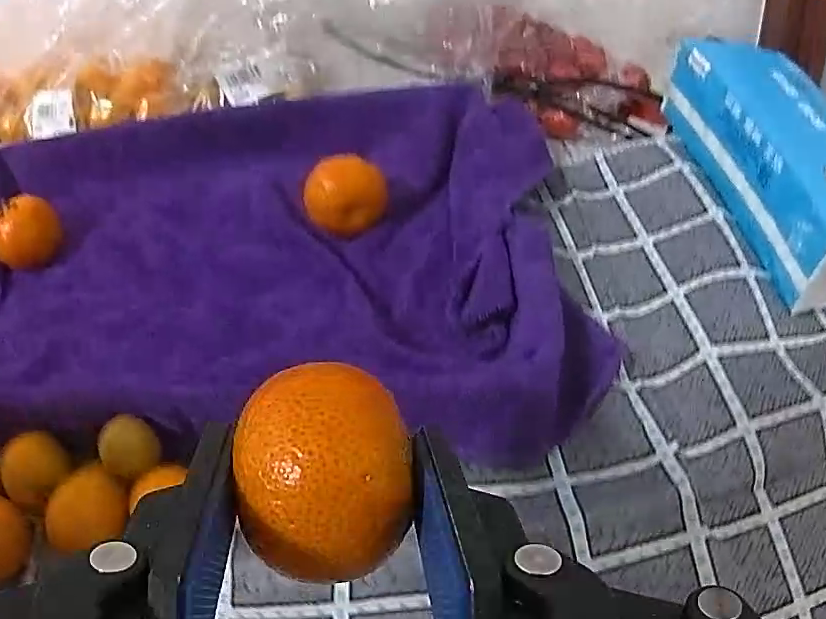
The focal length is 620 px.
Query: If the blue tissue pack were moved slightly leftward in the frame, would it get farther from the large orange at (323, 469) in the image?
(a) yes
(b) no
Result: b
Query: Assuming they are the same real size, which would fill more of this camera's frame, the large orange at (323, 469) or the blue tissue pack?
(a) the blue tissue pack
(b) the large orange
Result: b
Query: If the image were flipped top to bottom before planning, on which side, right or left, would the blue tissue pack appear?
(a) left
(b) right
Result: b
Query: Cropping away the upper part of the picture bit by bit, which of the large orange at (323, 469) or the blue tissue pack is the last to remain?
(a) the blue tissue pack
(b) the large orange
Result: b
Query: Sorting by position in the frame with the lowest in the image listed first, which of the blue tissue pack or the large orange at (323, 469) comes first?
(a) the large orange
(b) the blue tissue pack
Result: a
